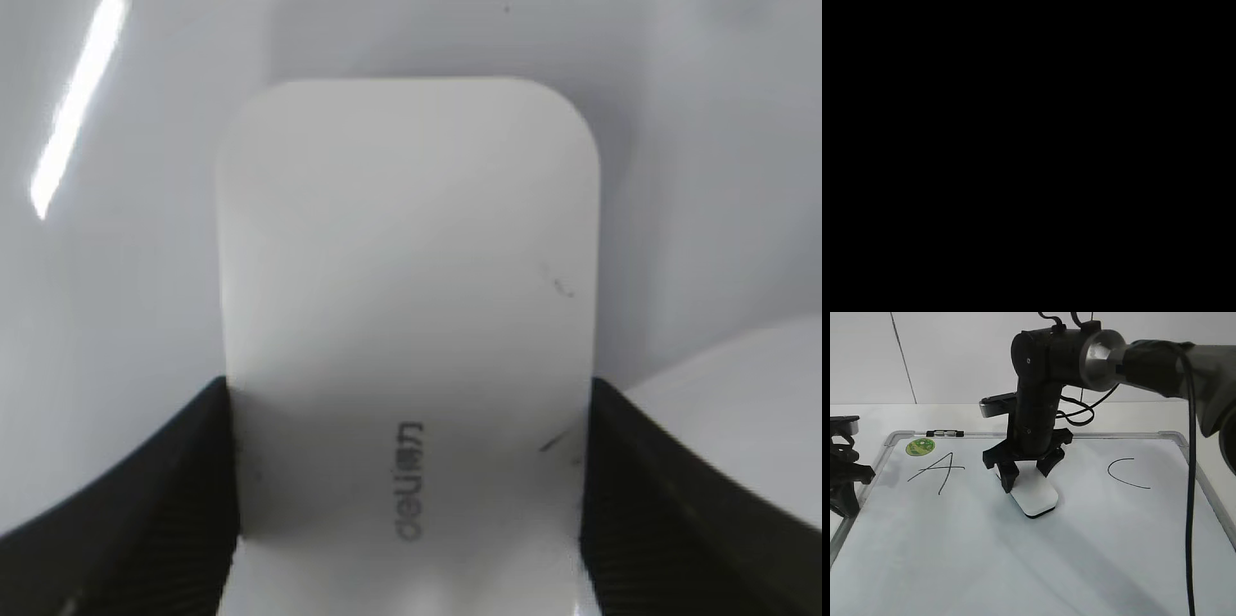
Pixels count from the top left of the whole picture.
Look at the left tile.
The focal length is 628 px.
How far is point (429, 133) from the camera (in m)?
0.095
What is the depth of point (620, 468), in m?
0.093
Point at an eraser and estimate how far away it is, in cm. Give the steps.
Pixel: (408, 296)
Endpoints: (225, 347), (594, 347)
Apparent size = 594 - 225 = 369 px
True size ≈ 6.0 cm
Depth = focal length × true size / apparent size = 628 × 6.0 / 369 = 10.2 cm
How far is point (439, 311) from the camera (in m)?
0.100
